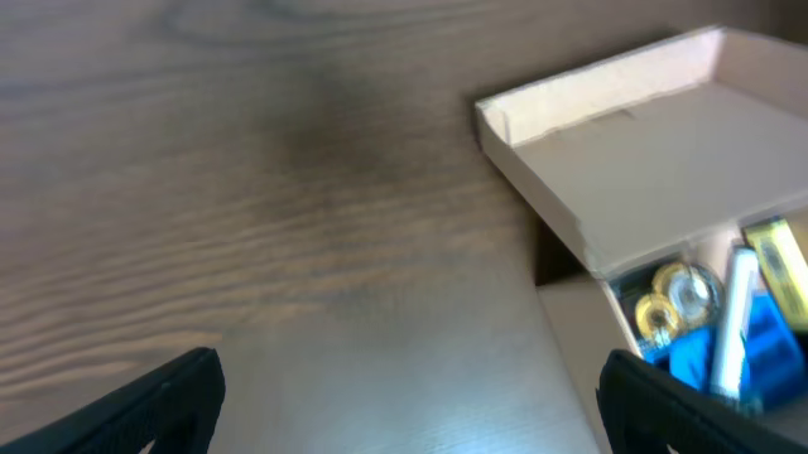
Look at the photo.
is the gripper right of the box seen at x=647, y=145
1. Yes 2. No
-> 2
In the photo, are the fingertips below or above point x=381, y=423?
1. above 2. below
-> 1
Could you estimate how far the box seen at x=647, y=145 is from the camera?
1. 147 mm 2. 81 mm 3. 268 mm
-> 3
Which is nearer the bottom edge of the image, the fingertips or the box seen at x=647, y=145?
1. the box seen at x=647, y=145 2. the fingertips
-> 2
